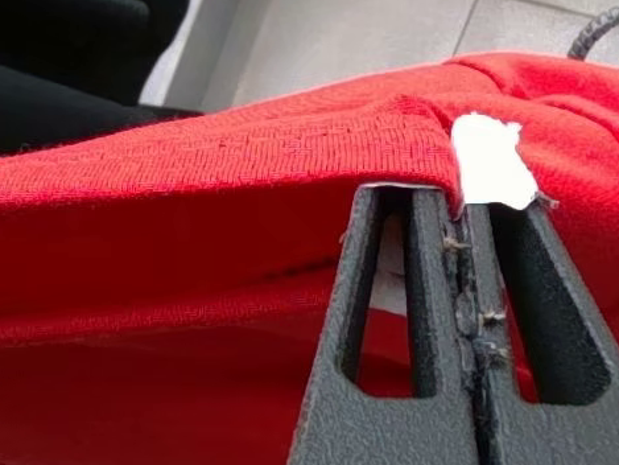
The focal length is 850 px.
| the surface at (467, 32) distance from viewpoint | 47.2 in |
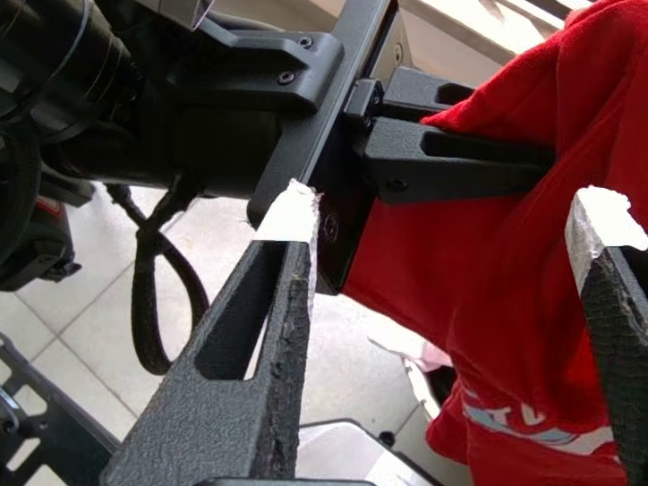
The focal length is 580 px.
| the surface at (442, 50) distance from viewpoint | 43.1 in |
